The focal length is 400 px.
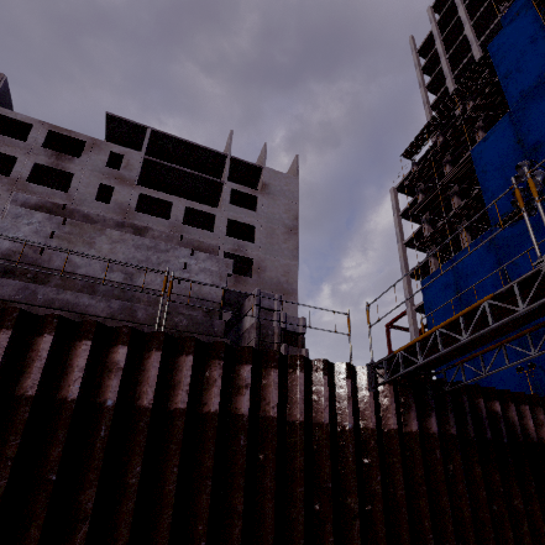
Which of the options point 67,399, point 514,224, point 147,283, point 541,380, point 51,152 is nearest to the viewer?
point 67,399

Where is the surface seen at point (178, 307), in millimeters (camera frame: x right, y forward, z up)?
(-1755, 7764, -711)

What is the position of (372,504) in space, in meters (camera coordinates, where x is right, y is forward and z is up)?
(1.73, 6.28, -4.03)

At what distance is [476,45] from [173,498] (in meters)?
53.5

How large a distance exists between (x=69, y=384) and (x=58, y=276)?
90.1 inches

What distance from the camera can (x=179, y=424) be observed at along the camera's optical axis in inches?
234

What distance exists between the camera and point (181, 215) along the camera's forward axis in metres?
38.2

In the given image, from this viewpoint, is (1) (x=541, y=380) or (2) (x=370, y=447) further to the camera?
(1) (x=541, y=380)

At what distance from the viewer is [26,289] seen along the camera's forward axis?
694cm

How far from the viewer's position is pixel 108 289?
7482mm

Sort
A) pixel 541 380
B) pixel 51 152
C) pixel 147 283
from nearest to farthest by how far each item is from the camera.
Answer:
1. pixel 147 283
2. pixel 541 380
3. pixel 51 152

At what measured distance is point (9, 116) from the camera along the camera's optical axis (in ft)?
122

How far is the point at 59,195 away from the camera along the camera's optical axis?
35.0 m

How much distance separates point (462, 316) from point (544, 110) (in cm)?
2791

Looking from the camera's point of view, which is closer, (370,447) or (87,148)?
(370,447)

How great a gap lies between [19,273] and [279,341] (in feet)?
15.1

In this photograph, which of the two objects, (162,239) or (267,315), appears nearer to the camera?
(267,315)

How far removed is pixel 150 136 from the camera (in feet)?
143

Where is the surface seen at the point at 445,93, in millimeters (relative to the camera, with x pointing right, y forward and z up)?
(21358, 49177, 21569)

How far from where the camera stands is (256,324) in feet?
25.6

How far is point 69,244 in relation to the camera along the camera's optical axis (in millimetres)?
7681

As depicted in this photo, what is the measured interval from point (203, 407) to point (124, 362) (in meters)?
1.39

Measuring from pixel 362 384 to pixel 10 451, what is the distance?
5.61 meters
